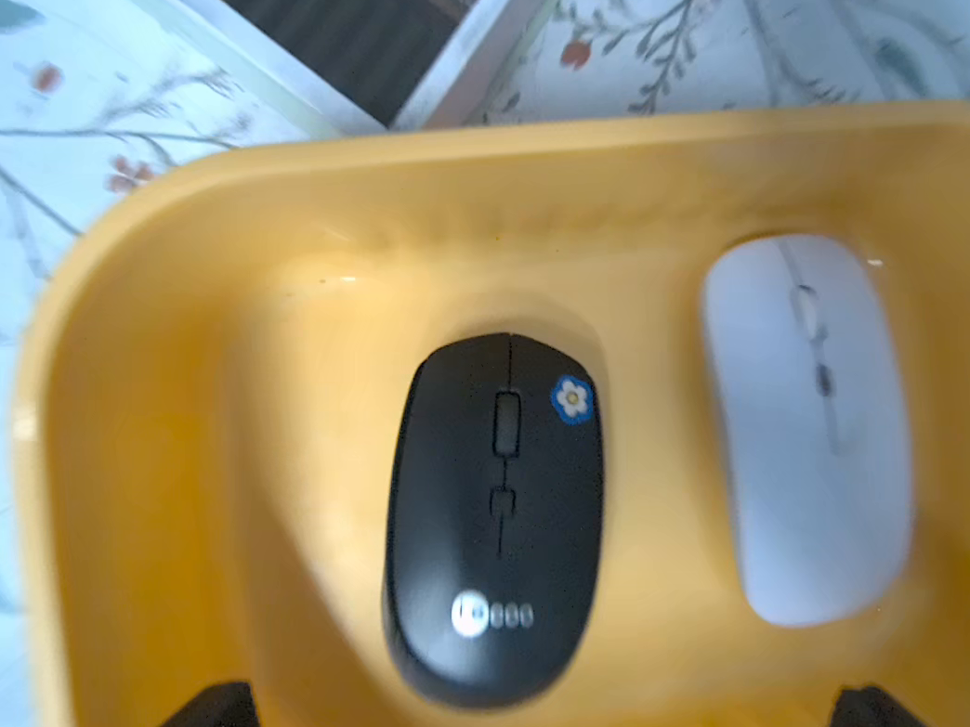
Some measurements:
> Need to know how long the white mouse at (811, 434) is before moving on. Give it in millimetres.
113 millimetres
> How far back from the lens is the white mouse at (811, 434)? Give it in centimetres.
18.0 centimetres
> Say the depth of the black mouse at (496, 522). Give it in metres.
0.158 metres
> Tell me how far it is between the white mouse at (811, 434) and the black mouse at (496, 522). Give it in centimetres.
9.3 centimetres
